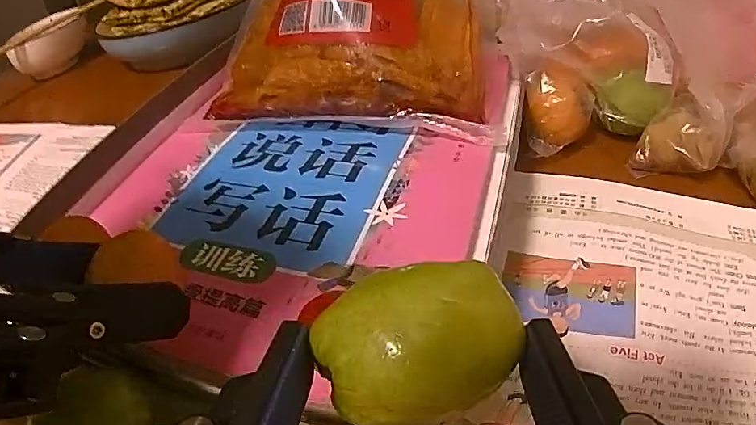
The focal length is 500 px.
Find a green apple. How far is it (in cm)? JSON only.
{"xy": [417, 342], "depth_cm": 9.8}
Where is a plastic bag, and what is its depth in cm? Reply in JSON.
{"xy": [359, 25], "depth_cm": 27.6}
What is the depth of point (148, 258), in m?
0.148
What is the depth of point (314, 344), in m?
0.110
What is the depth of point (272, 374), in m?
0.092
